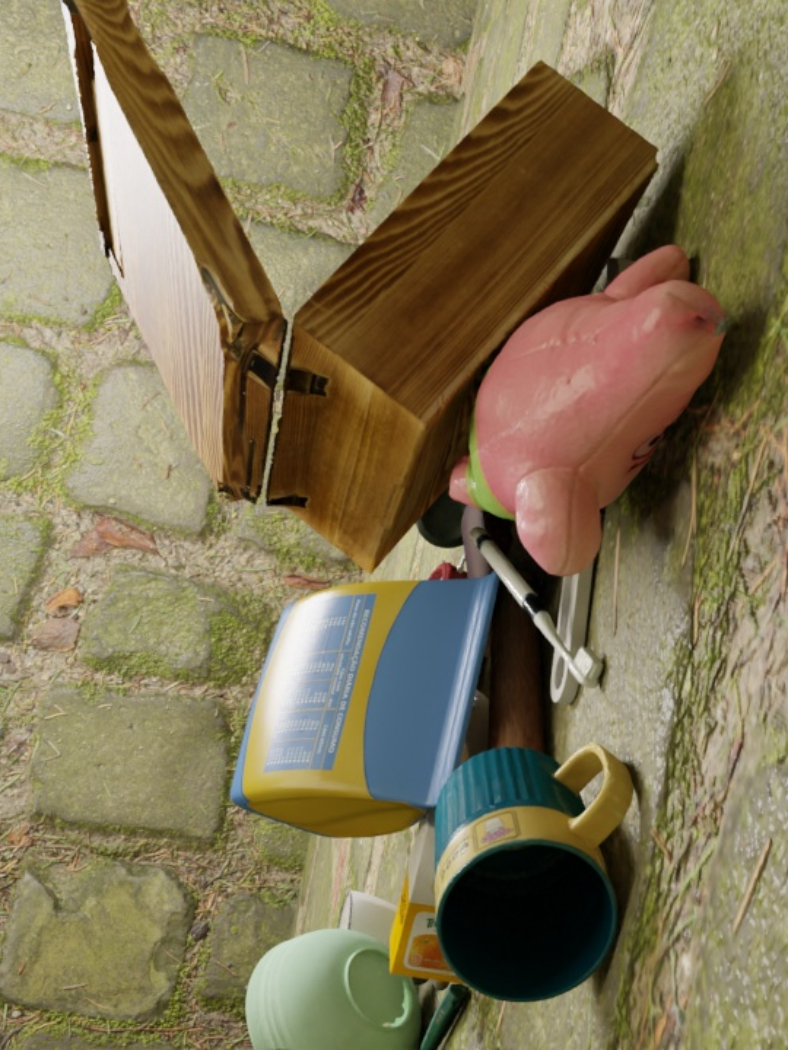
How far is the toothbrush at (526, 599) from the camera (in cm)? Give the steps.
Opposite edges: (465, 528), (598, 686)
Physical span parallel to the image plane ≈ 12.3 cm
Apparent span = √((598 - 465)² + (686 - 528)²) = 207 px
Focal length ≈ 1340 px
Distance from the camera = focal length · physical span / apparent span = 1340 · 12.3 / 207 = 79.6 cm
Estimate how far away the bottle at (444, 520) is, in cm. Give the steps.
Opposite edges: (447, 491), (446, 548)
Physical span parallel to the image plane ≈ 5.1 cm
Apparent span = √((447 - 446)² + (548 - 491)²) = 57 px
Distance from the camera = focal length · physical span / apparent span = 1340 · 5.1 / 57 = 119.9 cm
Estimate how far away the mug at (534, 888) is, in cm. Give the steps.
Opposite edges: (526, 748), (526, 1003)
Physical span parallel to the image plane ≈ 12.3 cm
Apparent span = 1003 - 748 = 255 px
Distance from the camera = focal length · physical span / apparent span = 1340 · 12.3 / 255 = 64.6 cm
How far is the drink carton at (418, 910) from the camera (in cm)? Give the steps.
Opposite edges: (425, 818), (454, 983)
Physical span parallel to the image plane ≈ 11.1 cm
Apparent span = √((454 - 425)² + (983 - 818)²) = 168 px
Distance from the camera = focal length · physical span / apparent span = 1340 · 11.1 / 168 = 88.5 cm
